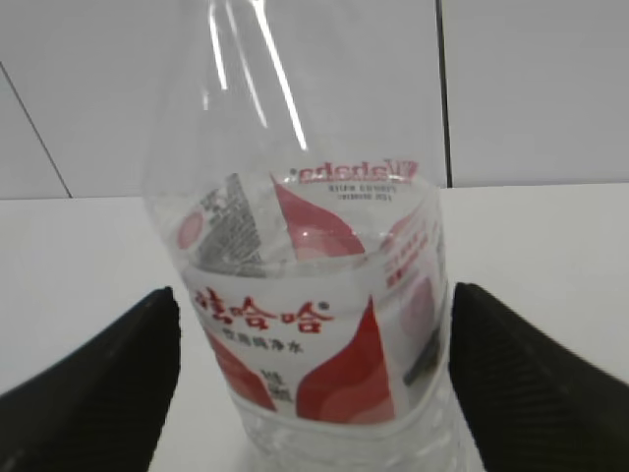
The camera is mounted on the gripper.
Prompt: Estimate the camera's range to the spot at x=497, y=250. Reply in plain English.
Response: The image puts the spot at x=497, y=250 at a depth of 321 mm.

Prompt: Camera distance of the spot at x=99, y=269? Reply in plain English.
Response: The camera sees the spot at x=99, y=269 at a depth of 404 mm.

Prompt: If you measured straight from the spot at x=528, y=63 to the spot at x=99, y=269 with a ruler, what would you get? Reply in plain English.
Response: Between the spot at x=528, y=63 and the spot at x=99, y=269, the distance is 362 mm.

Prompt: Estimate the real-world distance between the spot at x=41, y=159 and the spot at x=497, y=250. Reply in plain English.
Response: The 3D distance between the spot at x=41, y=159 and the spot at x=497, y=250 comes to 465 mm.

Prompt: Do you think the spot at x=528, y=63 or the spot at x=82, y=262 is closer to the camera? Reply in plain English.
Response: In the comparison between the spot at x=528, y=63 and the spot at x=82, y=262, the closer to the camera is the spot at x=528, y=63.

